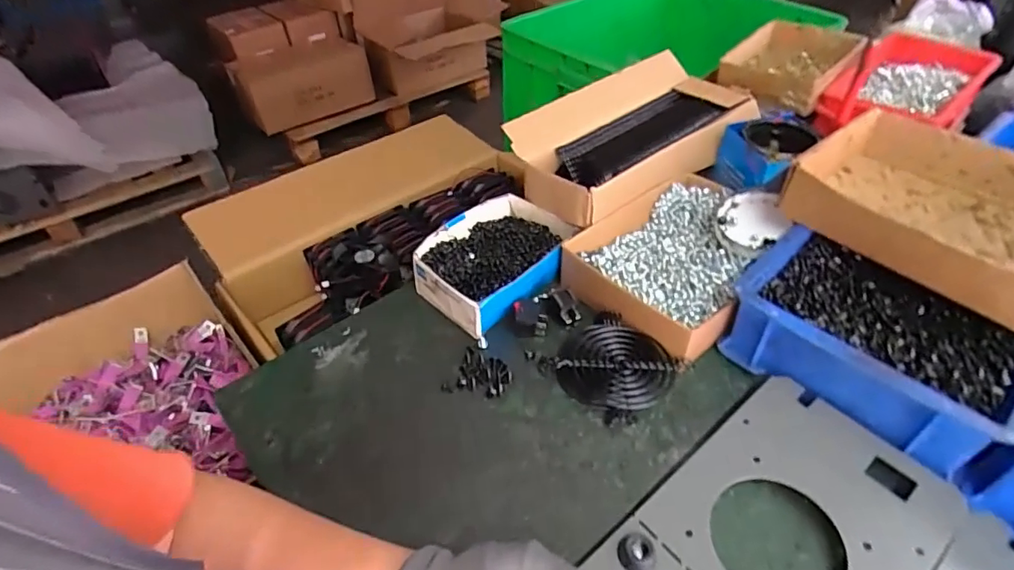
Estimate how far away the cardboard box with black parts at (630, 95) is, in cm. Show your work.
Endpoints: (526, 196), (750, 94)
Actual span ≈ 30.3 cm
Apparent span = √((750 - 526)² + (196 - 94)²) = 246 px
Focal length ≈ 530 px
Distance = focal length · actual span / apparent span = 530 · 30.3 / 246 = 65.3 cm
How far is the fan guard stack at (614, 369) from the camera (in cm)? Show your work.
Endpoints: (525, 352), (684, 366)
Actual span ≈ 14.4 cm
Apparent span = √((684 - 525)² + (366 - 352)²) = 160 px
Distance = focal length · actual span / apparent span = 530 · 14.4 / 160 = 47.7 cm
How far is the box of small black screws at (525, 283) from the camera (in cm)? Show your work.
Endpoints: (436, 309), (546, 210)
Actual span ≈ 16.1 cm
Apparent span = √((546 - 436)² + (309 - 210)²) = 148 px
Distance = focal length · actual span / apparent span = 530 · 16.1 / 148 = 57.7 cm
